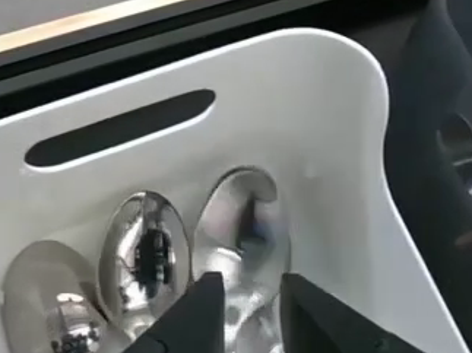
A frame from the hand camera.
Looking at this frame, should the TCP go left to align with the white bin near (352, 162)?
No.
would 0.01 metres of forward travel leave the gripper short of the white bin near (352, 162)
Yes.
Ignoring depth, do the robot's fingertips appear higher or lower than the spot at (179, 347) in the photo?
Higher.
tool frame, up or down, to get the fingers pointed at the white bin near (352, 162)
Up.
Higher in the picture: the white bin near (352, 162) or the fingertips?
The white bin near (352, 162).
